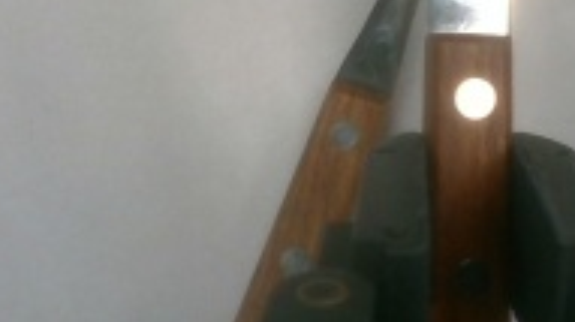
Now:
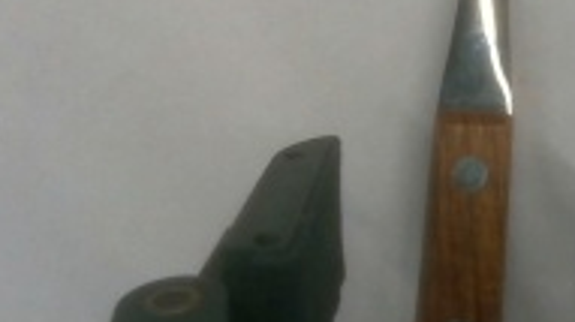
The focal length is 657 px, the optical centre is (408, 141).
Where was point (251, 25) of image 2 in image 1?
out of view
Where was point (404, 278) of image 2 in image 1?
[267, 213]
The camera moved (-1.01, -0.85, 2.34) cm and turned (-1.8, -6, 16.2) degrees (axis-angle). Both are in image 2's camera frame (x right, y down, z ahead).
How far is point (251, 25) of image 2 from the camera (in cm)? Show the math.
Match in image 1: out of view, so can't triangulate
Depth by eye: about 12.8 cm
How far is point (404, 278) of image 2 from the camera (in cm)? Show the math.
Match in image 1: (267, 213)
Lens distortion: small
Without the rotation = (267, 213) rotated by (1.8, 6, -16.2) degrees = (359, 218)
Disparity in y = 218 - 278 = -60 px
Pixels from centre = 218 - 141 = 77 px
Depth = (focal length * move down - pixels from centre * move ahead) / disparity = (657 * (-0.85) - 77 * 2.34) / (-60) = (-558.45 - 180.18) / (-60) = -738.63 / (-60) = 12.3 cm
